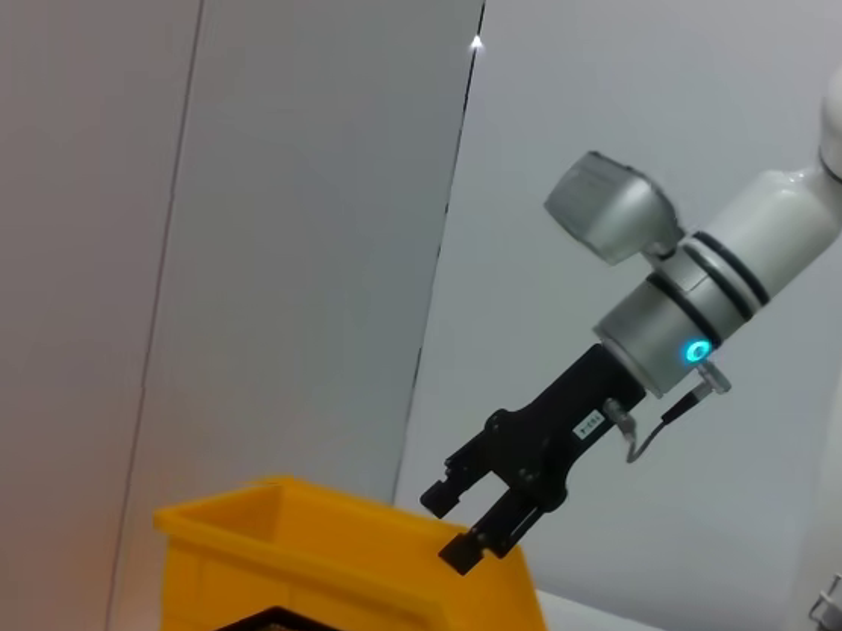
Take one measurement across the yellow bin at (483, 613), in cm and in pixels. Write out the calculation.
Physical size ≈ 23.6 cm
Opposite edges: (166, 583), (544, 623)
Apparent size = √((544 − 166)² + (623 − 583)²) = 380 px
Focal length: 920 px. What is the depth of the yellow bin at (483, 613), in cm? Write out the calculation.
Distance = focal length × physical size ÷ apparent size = 920 × 23.6 ÷ 380 = 57.1 cm
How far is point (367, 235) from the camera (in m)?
0.806
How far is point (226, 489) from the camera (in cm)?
69.2
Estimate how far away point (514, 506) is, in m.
0.550
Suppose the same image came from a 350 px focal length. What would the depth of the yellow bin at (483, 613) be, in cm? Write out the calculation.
Distance = focal length × physical size ÷ apparent size = 350 × 23.6 ÷ 380 = 21.7 cm
